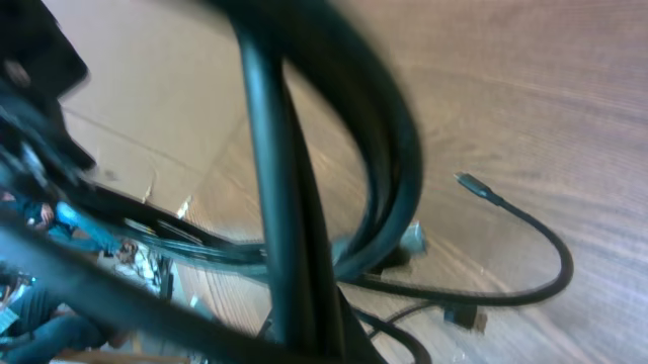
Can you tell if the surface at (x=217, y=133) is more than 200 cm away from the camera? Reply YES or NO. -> NO
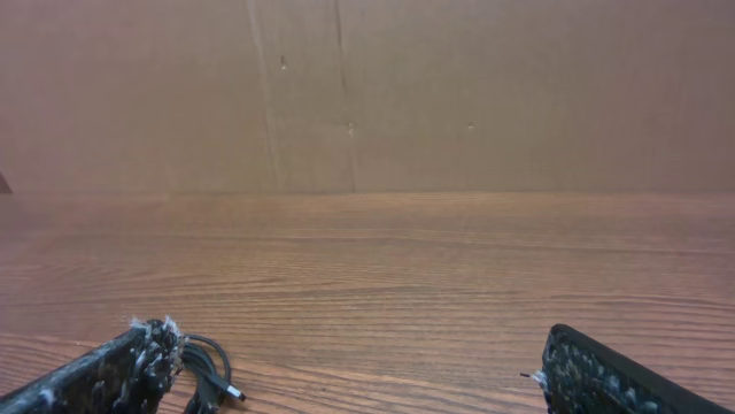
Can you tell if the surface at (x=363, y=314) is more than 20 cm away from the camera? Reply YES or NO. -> YES
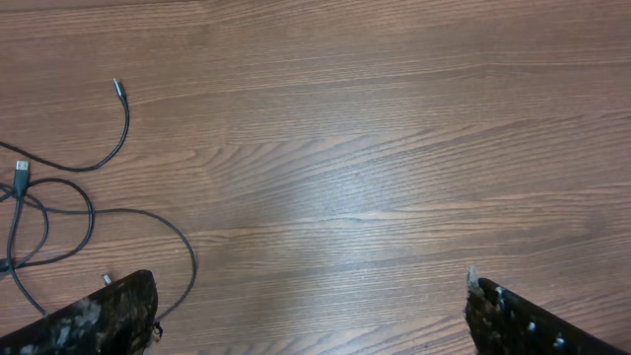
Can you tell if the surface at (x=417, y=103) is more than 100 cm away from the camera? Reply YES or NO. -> NO
